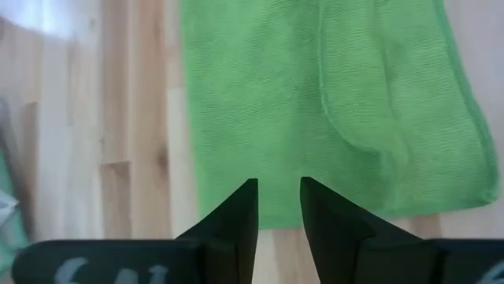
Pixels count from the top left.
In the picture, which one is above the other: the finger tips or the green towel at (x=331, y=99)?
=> the green towel at (x=331, y=99)
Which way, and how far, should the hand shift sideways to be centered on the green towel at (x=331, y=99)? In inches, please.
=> 1.8 in to the right
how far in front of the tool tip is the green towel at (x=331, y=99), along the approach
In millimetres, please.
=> ~86 mm
